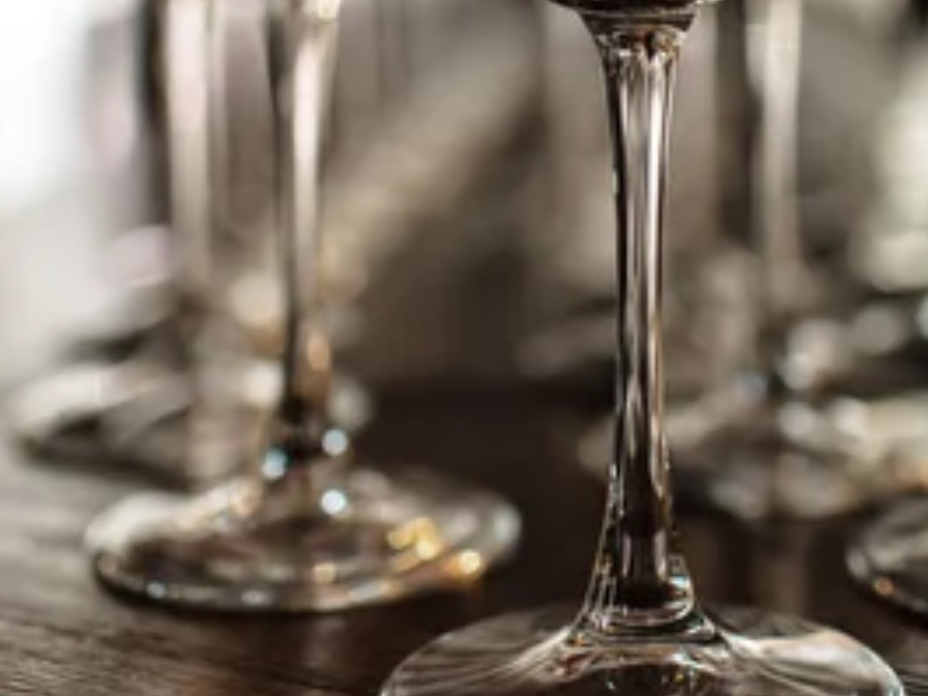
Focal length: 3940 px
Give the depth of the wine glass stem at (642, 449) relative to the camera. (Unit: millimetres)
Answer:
Roughly 561 mm from the viewpoint.
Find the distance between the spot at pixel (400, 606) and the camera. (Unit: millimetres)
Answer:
607 mm.
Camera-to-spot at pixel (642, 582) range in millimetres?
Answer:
Estimated at 562 mm.
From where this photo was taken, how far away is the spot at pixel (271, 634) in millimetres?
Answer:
The depth is 592 mm.
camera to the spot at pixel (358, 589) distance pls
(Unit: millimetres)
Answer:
Approximately 613 mm.
